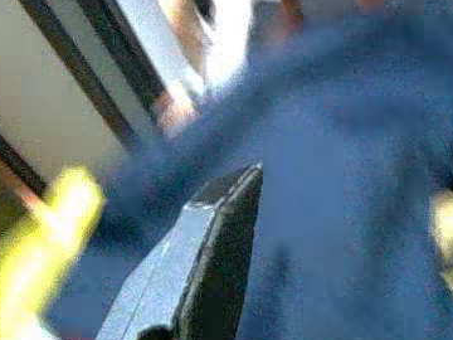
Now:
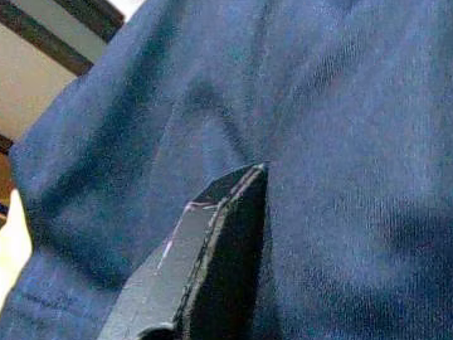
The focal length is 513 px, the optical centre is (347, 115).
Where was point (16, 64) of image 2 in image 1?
[56, 94]
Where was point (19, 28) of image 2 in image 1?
[71, 66]
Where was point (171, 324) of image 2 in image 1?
on the gripper
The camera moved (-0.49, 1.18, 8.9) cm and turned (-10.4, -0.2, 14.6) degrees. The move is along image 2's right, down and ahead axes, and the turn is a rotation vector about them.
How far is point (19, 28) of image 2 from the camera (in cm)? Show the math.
In image 1: (71, 66)
Lens distortion: small
Without the rotation = (71, 66) rotated by (10.4, 0.2, -14.6) degrees = (52, 44)
Shift in x = 52 − 19 = 33 px
Pixels from centre = 52 − 347 = -295 px
Depth = (focal length × move right − pixels from centre × move ahead) / shift = (513 × (-0.49) − (-295) × 8.9) / 33 = (-251.37 − (-2625.5)) / 33 = 2374.13 / 33 = 71.9 cm
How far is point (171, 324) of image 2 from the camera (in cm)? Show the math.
In image 1: it moves with the camera, so can't triangulate
Depth ≈ 6.8 cm
